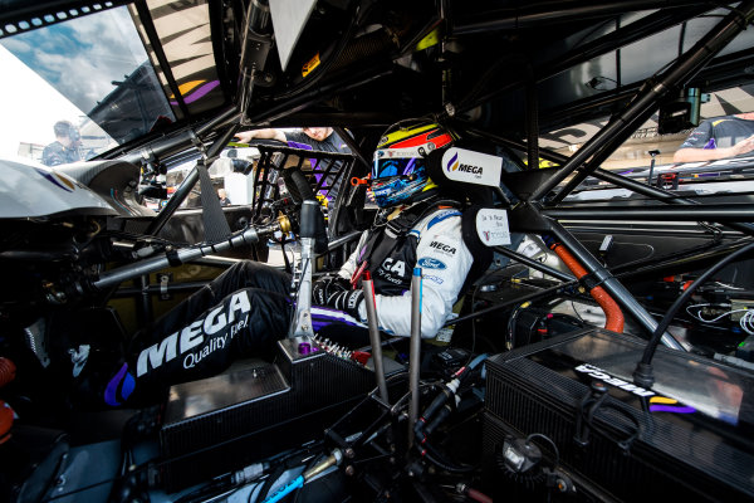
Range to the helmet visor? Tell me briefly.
Roughly 1.24 m.

